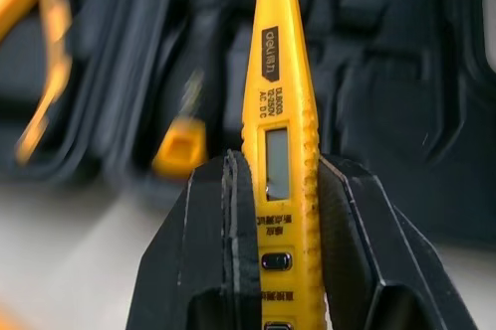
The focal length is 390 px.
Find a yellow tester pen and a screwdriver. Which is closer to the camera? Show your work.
Yellow tester pen: at (280, 150), depth ≈ 8.8 cm
Screwdriver: at (189, 103), depth ≈ 15.5 cm
Comparison: 8.8 < 15.5
Closer: yellow tester pen
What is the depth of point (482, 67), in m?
0.17
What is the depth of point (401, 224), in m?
0.07
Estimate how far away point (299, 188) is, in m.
0.08
